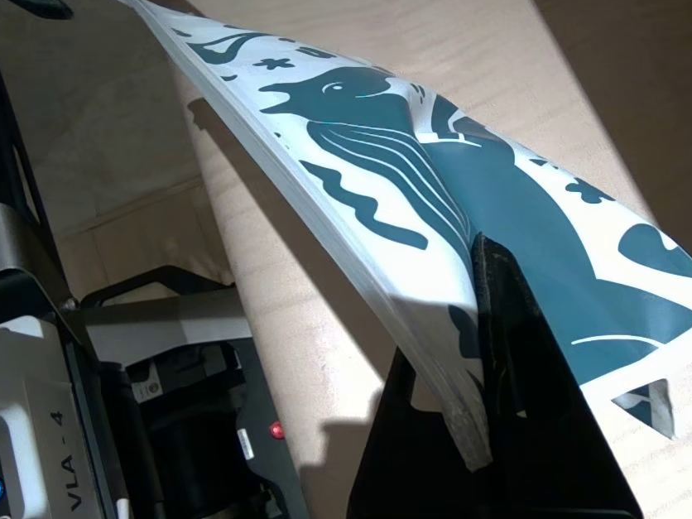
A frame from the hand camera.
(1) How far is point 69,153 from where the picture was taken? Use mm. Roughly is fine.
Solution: It's about 1222 millimeters away.
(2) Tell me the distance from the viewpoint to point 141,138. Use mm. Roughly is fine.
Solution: It's about 1212 millimeters away.
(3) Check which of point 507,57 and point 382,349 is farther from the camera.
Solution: Point 507,57 lies farther out.
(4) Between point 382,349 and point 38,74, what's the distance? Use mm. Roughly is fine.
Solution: Roughly 1331 millimeters.
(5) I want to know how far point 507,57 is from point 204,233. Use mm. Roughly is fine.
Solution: My estimate is 917 millimeters.
